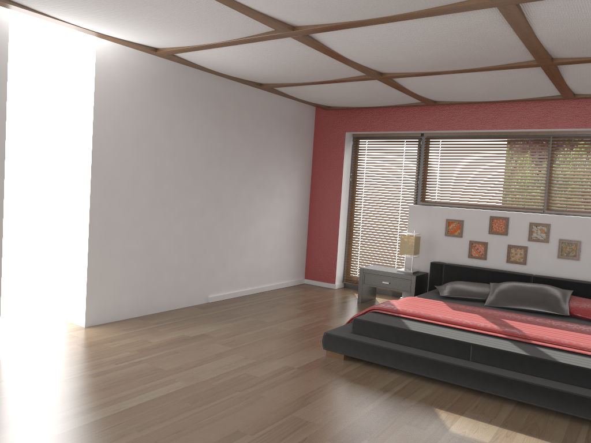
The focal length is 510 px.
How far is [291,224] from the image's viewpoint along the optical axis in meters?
6.80

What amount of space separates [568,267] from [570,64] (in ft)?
7.27

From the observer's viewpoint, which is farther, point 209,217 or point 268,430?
point 209,217

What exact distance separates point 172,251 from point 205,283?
0.62 metres

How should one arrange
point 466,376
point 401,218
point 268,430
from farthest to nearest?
1. point 401,218
2. point 466,376
3. point 268,430

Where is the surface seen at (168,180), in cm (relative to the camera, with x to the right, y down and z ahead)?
(-125, -40, 501)

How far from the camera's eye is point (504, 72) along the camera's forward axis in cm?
425

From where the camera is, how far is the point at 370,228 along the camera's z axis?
6809mm

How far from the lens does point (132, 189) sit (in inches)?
184

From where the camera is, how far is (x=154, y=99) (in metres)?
4.79

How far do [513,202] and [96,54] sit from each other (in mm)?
4552

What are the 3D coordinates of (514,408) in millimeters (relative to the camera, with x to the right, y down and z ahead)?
(1382, 1178, 3229)

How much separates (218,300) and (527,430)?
3.57 metres

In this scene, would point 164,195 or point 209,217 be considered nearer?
point 164,195

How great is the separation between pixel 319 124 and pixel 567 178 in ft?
10.2

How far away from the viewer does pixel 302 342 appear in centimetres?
436

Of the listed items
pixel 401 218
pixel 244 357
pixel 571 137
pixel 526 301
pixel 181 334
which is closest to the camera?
pixel 244 357

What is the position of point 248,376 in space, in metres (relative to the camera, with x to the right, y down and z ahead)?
(-0.32, 1.06, 3.48)

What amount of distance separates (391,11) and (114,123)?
2.62 m

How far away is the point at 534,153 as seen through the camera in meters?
5.66

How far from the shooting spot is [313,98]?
19.0ft

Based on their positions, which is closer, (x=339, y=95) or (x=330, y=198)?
(x=339, y=95)

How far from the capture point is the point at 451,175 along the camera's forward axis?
6.23 metres
